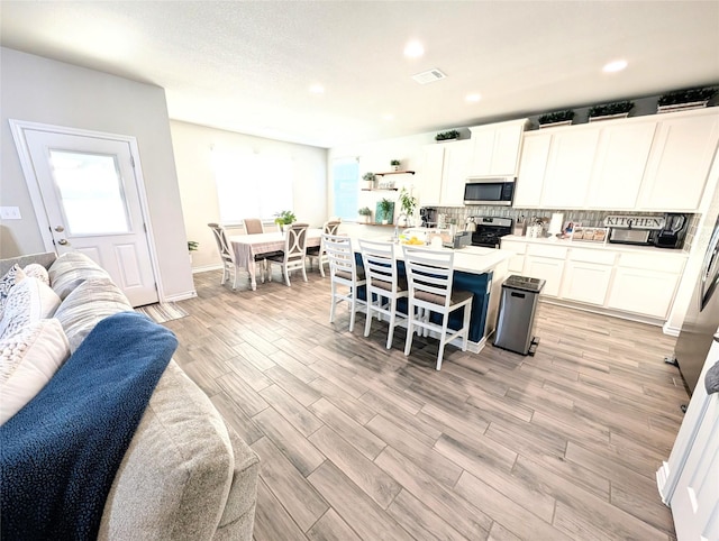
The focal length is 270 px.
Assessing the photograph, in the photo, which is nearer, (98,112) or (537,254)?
(98,112)

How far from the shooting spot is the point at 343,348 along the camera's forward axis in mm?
2646

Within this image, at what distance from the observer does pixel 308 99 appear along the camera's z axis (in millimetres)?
3436

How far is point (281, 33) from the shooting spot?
2070 mm

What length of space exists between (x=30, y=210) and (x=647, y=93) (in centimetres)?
669

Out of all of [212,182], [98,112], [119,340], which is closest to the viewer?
[119,340]

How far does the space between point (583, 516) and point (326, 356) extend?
188 cm

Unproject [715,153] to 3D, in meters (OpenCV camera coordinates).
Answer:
(3.65, -1.21, 2.78)

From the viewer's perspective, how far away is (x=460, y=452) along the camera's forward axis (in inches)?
62.3

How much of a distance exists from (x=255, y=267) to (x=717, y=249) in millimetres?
5083

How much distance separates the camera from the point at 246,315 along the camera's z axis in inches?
132

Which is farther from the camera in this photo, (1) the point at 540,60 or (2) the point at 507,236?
(2) the point at 507,236

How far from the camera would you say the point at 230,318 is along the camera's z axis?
328 cm

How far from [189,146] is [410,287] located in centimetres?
487

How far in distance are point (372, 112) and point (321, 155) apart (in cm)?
319

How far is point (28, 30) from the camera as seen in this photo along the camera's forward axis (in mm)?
2109

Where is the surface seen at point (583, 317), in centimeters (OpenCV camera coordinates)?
(283, 59, 342)

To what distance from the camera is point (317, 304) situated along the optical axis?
12.3 ft

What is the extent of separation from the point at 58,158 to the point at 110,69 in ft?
3.49

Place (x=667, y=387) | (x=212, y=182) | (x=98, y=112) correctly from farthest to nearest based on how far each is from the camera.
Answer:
(x=212, y=182)
(x=98, y=112)
(x=667, y=387)

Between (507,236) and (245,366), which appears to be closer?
(245,366)

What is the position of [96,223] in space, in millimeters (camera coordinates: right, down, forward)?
(-3008, -532, 3090)

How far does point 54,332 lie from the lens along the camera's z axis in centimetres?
90
